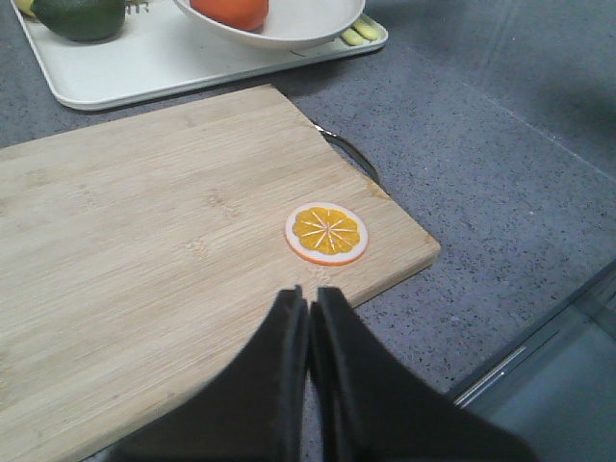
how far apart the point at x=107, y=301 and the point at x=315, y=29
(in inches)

14.1

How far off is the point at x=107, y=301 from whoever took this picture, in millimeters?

272

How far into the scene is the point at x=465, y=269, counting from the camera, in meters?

0.338

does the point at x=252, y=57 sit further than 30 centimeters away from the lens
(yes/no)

Yes

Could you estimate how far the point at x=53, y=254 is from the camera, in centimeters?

29.1

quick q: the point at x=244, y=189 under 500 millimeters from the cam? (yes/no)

Yes

